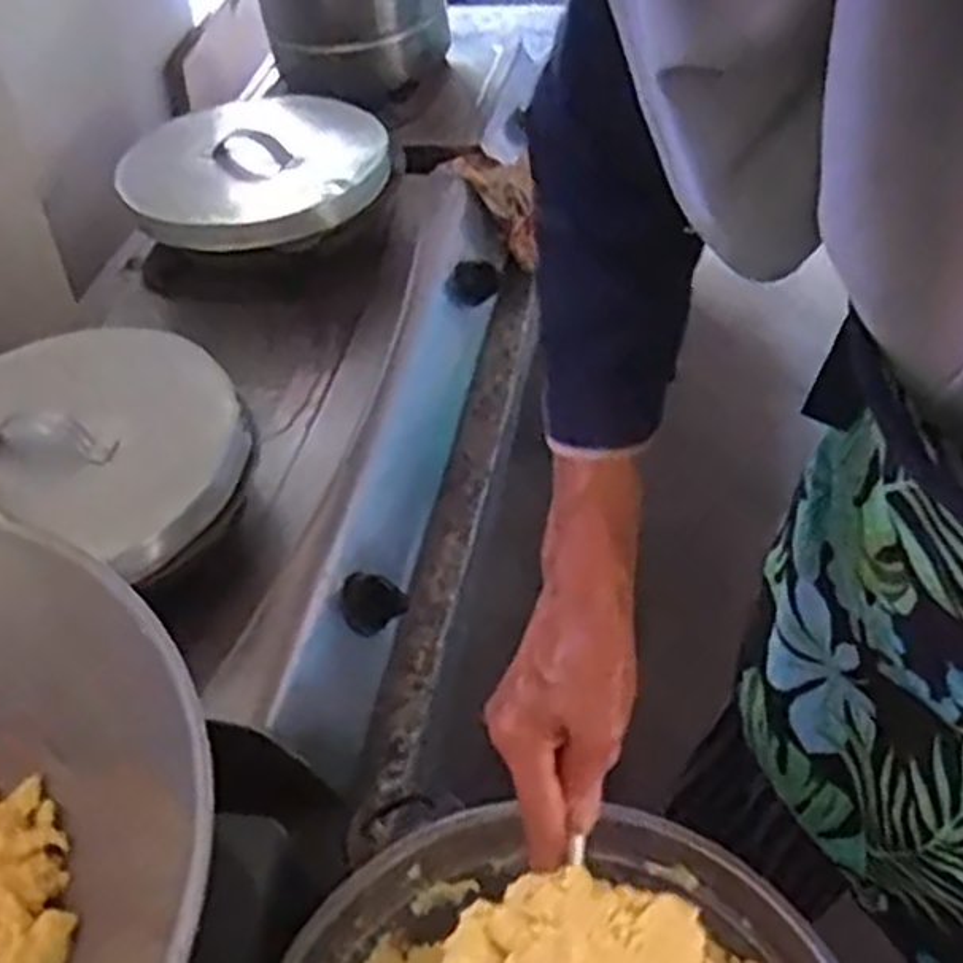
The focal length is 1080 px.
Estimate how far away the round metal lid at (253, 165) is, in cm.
107.8
